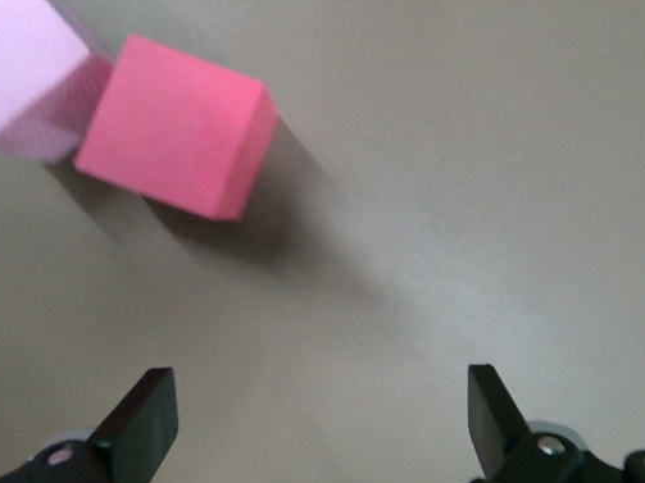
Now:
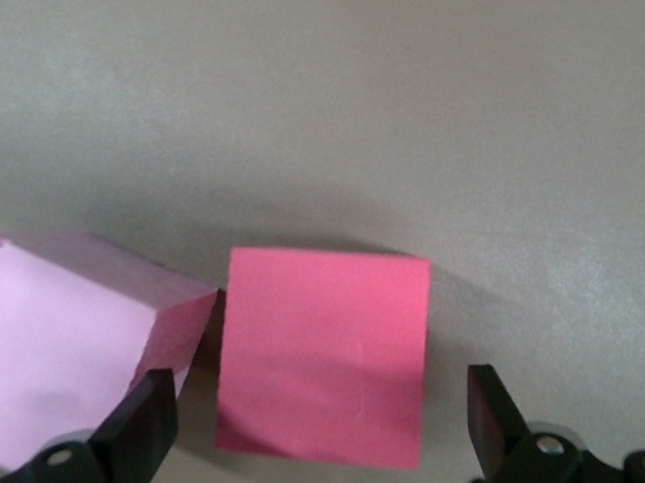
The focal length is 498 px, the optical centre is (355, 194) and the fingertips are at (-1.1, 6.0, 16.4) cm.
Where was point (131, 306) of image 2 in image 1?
[73, 38]
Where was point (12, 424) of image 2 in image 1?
out of view
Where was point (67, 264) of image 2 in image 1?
out of view
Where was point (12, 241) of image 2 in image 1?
out of view
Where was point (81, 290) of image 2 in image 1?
[44, 9]
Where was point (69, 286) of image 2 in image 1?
[38, 2]
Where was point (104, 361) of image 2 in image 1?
[38, 59]
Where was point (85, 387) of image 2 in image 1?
[16, 69]
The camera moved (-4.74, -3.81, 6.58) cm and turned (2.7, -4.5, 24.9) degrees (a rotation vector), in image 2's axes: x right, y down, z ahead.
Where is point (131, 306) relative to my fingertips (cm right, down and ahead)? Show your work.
Same point in image 1: (73, 38)
Lens distortion: small
With the camera's turn undone = (73, 38) rotated by (-2.7, 4.5, -24.9) degrees = (91, 186)
Parallax in y = 186 - 306 = -120 px
Pixels from centre = 186 - 194 = -8 px
Depth = (focal length * move down - pixels from centre * move ahead) / parallax = (498 * (-3.81) - (-8) * 6.58) / (-120) = (-1897.38 - (-52.64)) / (-120) = -1844.74 / (-120) = 15.4 cm
Right of the camera = (x - centre x) * depth / focal length = (131 - 355) * 15.4 / 498 = -6.9 cm
Down from the camera = (y - centre y) * depth / focal length = (306 - 194) * 15.4 / 498 = 3.5 cm
From the fingertips = (right, down, depth) - fingertips = (-6.9, 3.5, 15.4) - (-1.1, 6.0, 16.4) = (-5.8, -2.5, -1.0) cm
Would the fingertips close on that exact spot? no
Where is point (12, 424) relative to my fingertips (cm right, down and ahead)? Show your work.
Same point in image 1: out of view, so can't triangulate
Estimated depth ≈ 14.4 cm
Right of the camera ≈ -10.1 cm
Down from the camera ≈ 6.8 cm
From the fingertips = (right, down, depth) - fingertips = (-10.1, 6.8, 14.4) - (-1.1, 6.0, 16.4) = (-9.0, 0.8, -2.0) cm
Would the fingertips close on that exact spot? no
